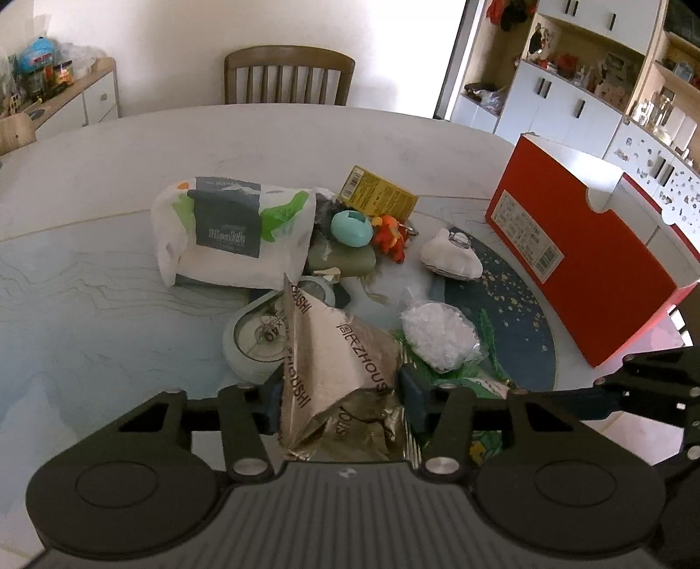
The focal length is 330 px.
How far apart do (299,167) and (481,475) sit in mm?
350

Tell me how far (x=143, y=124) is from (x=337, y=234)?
1.344 feet

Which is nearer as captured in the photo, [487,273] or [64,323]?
[64,323]

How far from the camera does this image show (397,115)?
1.742ft

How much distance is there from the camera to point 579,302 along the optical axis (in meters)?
0.237

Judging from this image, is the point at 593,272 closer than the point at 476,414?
No

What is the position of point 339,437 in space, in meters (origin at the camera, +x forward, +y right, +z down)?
(0.134, -0.003, 0.063)

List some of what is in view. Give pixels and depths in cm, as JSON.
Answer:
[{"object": "crumpled silver-brown foil snack bag", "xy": [337, 363], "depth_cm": 14.0}, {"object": "pale tape roll", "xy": [249, 345], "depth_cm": 18.3}]

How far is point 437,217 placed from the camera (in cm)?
32.4

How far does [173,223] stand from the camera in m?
0.193

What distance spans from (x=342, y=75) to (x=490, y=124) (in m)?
1.948

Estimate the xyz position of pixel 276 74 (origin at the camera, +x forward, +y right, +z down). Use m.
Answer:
(0.953, -0.242, -0.770)

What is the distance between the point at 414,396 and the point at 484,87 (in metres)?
3.281

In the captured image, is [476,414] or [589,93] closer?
[476,414]

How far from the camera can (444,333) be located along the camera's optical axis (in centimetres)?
19.6

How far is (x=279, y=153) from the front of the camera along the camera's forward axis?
1.183 ft

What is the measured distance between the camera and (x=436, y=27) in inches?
36.73

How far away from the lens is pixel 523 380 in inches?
8.21
